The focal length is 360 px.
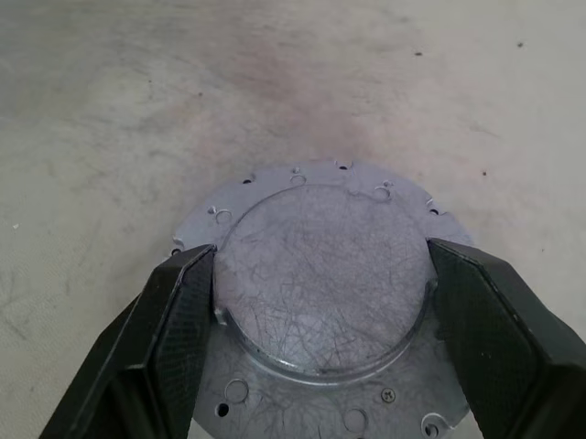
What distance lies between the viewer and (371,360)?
0.08m

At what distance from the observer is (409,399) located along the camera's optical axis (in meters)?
0.08

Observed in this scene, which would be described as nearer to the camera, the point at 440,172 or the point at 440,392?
the point at 440,392

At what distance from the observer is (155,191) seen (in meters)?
0.15

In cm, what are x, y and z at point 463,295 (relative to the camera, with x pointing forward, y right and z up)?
(8.0, 3.9, -1.7)

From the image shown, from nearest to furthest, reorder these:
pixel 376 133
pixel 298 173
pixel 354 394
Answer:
pixel 354 394, pixel 298 173, pixel 376 133

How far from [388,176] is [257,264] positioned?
53 mm

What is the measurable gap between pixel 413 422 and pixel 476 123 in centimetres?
14.4

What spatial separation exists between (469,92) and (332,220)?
128mm

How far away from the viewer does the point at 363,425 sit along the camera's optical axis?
79mm

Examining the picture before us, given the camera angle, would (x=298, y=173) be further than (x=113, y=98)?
No

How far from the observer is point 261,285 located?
9.4cm

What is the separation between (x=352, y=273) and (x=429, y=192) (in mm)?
75

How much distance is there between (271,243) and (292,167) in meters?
0.03

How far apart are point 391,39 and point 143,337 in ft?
0.68

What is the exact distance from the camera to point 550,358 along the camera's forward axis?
0.184ft

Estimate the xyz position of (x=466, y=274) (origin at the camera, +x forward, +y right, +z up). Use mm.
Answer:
(80, 40, -13)

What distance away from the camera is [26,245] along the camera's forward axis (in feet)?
0.45

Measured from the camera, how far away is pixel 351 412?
80 mm

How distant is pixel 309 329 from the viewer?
3.45 inches

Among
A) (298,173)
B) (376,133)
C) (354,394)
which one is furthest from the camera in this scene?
(376,133)

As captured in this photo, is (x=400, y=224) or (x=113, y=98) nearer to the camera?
(x=400, y=224)

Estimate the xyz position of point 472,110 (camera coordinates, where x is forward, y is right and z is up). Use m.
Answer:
(0.176, 0.091, 0.053)
